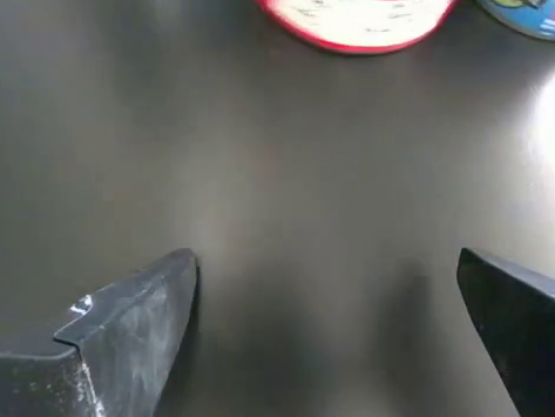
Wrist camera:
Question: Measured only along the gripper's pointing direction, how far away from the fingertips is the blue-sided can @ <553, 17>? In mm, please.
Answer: That'd be 69 millimetres.

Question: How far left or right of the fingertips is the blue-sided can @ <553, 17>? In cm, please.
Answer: Something like 8.7 centimetres right.

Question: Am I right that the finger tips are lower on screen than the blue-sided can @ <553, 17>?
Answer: Yes.

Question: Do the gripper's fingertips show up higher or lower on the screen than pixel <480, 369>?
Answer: The gripper's fingertips are higher in the image.

